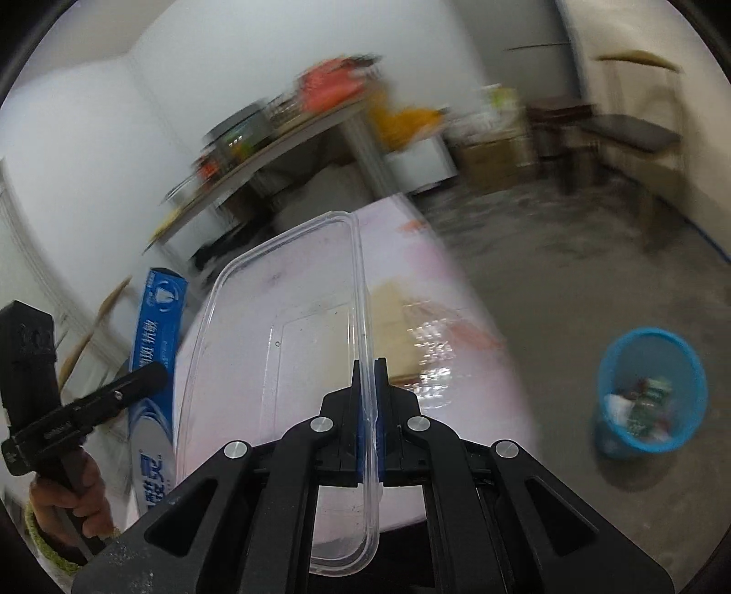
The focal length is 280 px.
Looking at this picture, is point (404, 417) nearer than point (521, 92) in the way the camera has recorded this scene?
Yes

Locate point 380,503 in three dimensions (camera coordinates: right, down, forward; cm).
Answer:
(0.6, 15.7, 17.6)

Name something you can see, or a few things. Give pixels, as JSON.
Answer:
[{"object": "clear plastic container", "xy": [297, 320]}, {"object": "blue mesh bin", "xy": [649, 393]}]

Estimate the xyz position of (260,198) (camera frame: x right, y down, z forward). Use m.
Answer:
(-0.828, -0.753, 1.853)

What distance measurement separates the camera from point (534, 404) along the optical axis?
56.8 cm

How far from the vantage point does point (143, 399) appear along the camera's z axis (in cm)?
14.2

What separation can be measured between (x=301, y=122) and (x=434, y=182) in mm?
982

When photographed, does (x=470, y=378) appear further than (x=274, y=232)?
No

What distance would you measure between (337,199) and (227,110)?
1.424 metres

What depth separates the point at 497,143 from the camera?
1.135m

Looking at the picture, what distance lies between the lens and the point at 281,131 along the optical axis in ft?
2.605

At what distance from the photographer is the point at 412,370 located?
25.4cm

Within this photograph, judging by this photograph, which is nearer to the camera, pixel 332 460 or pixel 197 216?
pixel 332 460

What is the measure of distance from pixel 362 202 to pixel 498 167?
29.65 inches

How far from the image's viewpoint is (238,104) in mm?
1634

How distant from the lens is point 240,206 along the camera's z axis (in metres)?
1.681

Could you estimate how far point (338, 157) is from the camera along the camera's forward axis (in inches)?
62.13

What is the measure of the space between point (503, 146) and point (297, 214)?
110.3 cm
